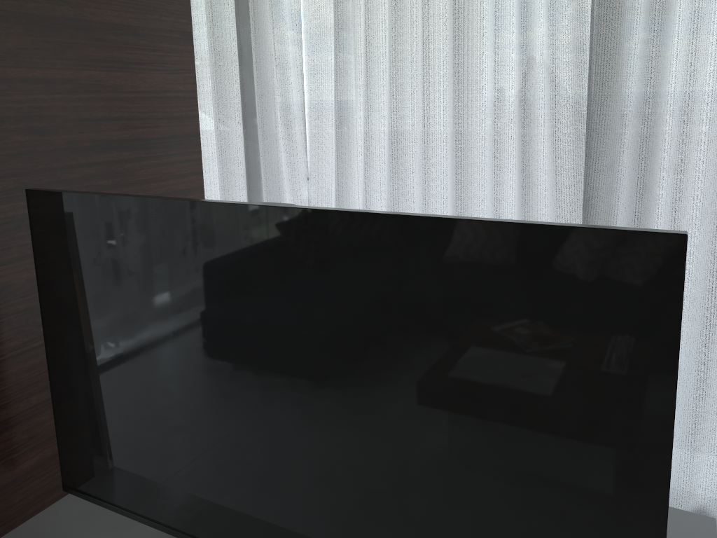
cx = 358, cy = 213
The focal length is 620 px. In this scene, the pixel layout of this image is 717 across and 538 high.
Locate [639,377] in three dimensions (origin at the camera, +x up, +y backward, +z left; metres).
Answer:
(-0.21, -0.78, -0.35)

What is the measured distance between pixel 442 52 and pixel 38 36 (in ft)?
4.44

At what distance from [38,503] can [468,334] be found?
1.22 metres

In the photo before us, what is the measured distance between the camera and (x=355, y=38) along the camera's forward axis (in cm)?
239

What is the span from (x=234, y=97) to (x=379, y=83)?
710 millimetres

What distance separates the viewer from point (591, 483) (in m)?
0.83

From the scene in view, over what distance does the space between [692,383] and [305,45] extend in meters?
1.84

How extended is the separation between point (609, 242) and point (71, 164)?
1255 mm

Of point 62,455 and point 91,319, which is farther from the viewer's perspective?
point 62,455

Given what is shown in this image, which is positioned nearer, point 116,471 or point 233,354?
point 233,354

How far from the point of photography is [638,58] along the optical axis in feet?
6.30

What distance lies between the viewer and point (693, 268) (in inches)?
77.2

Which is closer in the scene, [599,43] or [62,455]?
[62,455]

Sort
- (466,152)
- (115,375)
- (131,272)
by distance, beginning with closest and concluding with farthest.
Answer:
1. (131,272)
2. (115,375)
3. (466,152)

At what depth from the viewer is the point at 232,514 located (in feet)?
3.85

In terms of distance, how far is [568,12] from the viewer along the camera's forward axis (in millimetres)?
2018

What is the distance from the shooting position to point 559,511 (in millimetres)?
861

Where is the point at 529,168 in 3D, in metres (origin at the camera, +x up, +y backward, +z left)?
(0.15, -2.11, -0.58)

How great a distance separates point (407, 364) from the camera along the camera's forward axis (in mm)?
935

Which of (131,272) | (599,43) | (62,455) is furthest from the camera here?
(599,43)

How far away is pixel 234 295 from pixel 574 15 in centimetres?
152

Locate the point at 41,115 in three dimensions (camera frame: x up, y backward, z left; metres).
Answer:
(0.23, -1.42, 0.73)

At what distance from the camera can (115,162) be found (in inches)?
63.6
